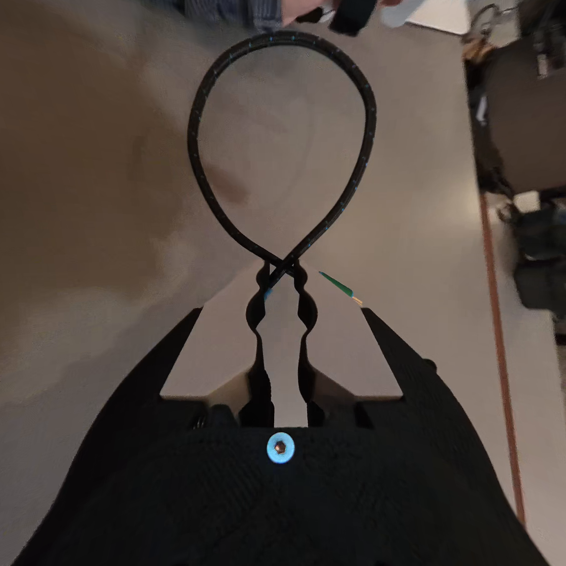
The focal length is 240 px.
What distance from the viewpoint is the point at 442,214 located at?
12.80 inches

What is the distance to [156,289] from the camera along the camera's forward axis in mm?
187

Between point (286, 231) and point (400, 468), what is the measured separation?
0.21 meters

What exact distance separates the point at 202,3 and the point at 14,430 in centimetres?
32.8

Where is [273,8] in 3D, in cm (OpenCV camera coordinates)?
(-0.7, -21.2, 18.3)

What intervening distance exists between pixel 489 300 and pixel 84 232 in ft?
1.62

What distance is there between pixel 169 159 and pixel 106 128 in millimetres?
46

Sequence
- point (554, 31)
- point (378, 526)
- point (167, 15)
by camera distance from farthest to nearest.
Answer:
point (554, 31), point (167, 15), point (378, 526)

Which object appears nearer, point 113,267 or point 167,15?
point 113,267

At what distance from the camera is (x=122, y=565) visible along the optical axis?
37 mm

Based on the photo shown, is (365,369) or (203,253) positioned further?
(203,253)

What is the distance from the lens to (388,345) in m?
0.08

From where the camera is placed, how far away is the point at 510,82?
1.292ft

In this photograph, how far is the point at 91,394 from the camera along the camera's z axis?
168mm

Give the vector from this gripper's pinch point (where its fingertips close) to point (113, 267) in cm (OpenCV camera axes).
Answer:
(-12.6, 0.2, 2.4)

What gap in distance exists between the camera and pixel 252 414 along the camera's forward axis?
0.21 meters

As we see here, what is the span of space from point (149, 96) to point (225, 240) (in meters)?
0.13

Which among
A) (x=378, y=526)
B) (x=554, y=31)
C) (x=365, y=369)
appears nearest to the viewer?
(x=378, y=526)

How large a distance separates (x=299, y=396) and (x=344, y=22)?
0.31 meters

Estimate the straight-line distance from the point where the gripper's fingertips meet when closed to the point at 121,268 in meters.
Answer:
0.12

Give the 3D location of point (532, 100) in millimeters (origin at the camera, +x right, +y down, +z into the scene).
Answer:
(398, -290, 379)

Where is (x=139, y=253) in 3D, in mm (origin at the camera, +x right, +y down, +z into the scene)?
(-111, -23, 184)

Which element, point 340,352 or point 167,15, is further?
point 167,15

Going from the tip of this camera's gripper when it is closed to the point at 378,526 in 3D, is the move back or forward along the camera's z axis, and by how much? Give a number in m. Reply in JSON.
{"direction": "back", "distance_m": 0.113}

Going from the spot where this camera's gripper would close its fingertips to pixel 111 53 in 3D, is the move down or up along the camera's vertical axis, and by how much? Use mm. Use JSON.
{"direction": "up", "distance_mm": 164}

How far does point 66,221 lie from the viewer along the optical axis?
16.8cm

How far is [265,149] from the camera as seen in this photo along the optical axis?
0.753ft
